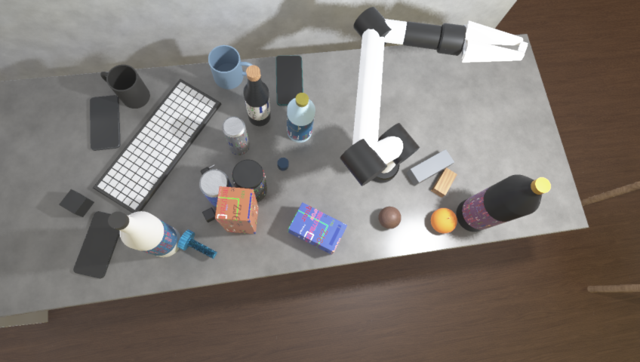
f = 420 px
> The point at (355, 345) is how far from the camera? Tell me briefly.
Close to 1.668 metres.
> Depth estimate for the mug at (125, 81), please. Tell me briefly.
About 1.081 metres from the camera.
> Range to the can at (213, 184)? Tell me briefly.
0.933 metres.
> Is the box at (237, 210) in excess of 0.5 metres from the lens?
yes
> The point at (612, 259) or the point at (136, 171): which one is farther away from the camera? Answer in a sentence.
It's the point at (612, 259).
> As seen in the photo, which lies farther from the camera: the bottle at (502, 202) or the point at (288, 63)? Answer in a sentence.
It's the point at (288, 63).
> Which has more distance from the camera: the point at (312, 233) or the point at (475, 130)? Answer in a sentence.
The point at (475, 130) sits farther back.
> Give me the range from the camera to the point at (328, 222). Tell me briefly.
About 0.994 metres from the camera.
